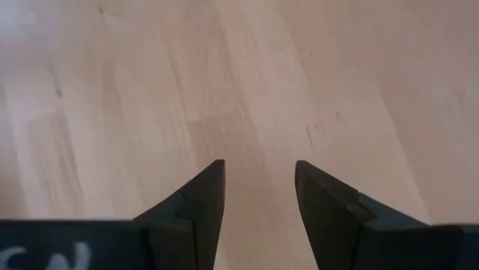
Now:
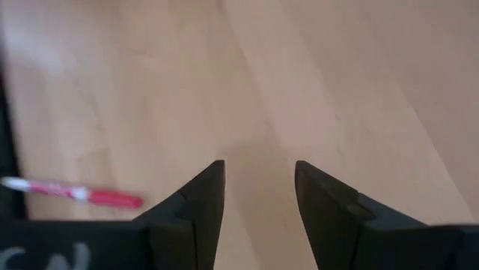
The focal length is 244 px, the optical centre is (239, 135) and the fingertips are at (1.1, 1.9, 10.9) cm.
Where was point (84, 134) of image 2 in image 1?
[39, 99]
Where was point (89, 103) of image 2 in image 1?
[46, 67]
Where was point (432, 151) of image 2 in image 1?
[397, 148]
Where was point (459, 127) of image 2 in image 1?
[423, 127]
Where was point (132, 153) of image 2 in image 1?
[92, 123]
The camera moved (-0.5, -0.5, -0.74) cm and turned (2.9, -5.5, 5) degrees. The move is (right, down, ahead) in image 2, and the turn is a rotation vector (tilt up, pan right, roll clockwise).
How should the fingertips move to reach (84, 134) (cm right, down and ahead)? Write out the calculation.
Same point in image 1: (39, 99)
Lens distortion: small, but the point shifts too little to triangulate reliably
Depth by eye ≈ 22.5 cm
Right of the camera = (x − centre x) × depth ÷ focal length = (84 − 239) × 22.5 ÷ 244 = -14.3 cm
Down from the camera = (y − centre y) × depth ÷ focal length = (134 − 135) × 22.5 ÷ 244 = -0.1 cm
Offset = (right, down, depth) − fingertips = (-14.3, -0.1, 22.5) − (1.1, 1.9, 10.9) = (-15.4, -2.0, 11.6) cm
Would closing now pinch that exact spot? no
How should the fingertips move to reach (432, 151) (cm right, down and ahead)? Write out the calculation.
Same point in image 1: (397, 148)
Lens distortion: small
Corrected for the turn = (397, 148) rotated by (-2.9, 5.5, -5) degrees = (434, 146)
Shift in y = 146 − 151 = -5 px, too small to triangulate
Depth by eye ≈ 16.6 cm
Right of the camera ≈ 13.3 cm
Down from the camera ≈ 1.2 cm
Offset = (right, down, depth) − fingertips = (13.3, 1.2, 16.6) − (1.1, 1.9, 10.9) = (12.2, -0.7, 5.7) cm
Would closing now pinch that exact spot? no
